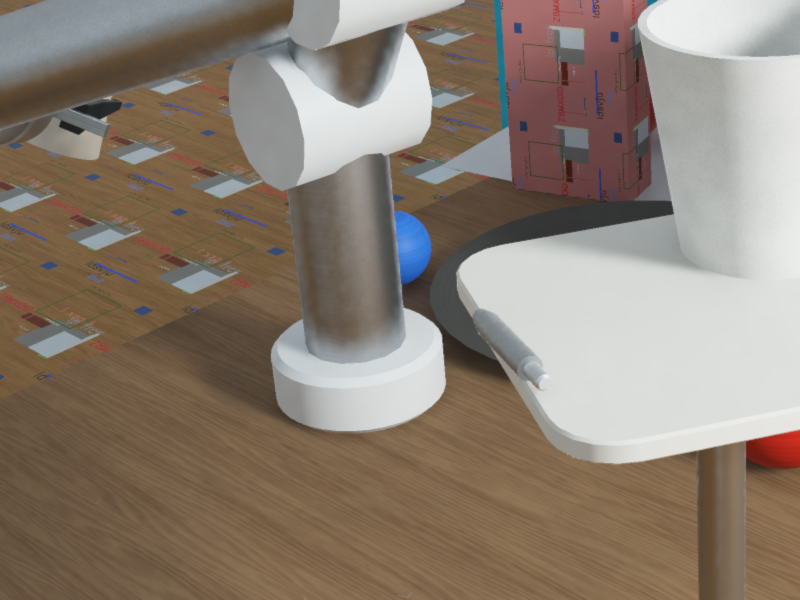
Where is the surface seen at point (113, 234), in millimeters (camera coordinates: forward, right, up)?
(3233, -517, 118)

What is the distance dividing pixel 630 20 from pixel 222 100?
8.882 ft

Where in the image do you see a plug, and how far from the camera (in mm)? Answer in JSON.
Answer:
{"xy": [511, 348], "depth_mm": 554}

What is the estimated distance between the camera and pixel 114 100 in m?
1.22

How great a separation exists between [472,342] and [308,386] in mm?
113

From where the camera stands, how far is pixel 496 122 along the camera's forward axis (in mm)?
3570

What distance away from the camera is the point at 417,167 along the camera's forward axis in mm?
3394

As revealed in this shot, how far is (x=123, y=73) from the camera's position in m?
0.91

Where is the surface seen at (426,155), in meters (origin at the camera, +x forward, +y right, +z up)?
(3.444, 0.051, 0.278)

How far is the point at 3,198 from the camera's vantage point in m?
3.43

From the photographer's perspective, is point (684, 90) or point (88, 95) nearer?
point (684, 90)

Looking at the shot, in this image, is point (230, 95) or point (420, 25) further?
point (420, 25)

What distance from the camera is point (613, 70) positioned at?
119.4 centimetres

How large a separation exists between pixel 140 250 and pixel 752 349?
266.5cm

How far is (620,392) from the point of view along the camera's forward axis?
540 millimetres

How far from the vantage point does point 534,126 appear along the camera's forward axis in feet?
4.08

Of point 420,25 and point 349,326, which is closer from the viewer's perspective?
point 349,326

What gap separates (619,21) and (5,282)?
6.846ft
